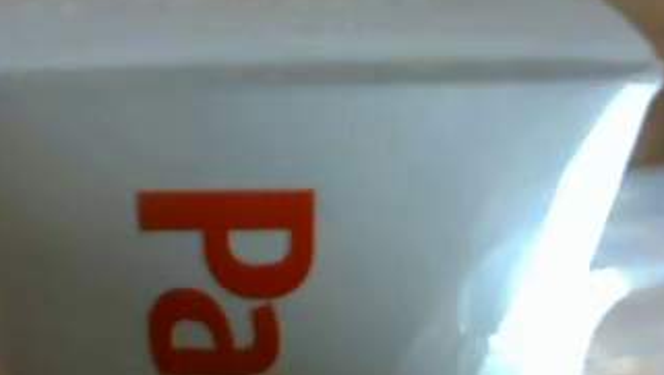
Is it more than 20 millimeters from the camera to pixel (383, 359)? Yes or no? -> yes
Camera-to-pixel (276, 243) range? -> 50 millimeters
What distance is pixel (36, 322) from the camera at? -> 51 millimeters
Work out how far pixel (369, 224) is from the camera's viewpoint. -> 50 millimeters
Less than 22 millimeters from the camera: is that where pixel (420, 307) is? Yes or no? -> no
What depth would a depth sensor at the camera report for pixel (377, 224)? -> 50 millimeters
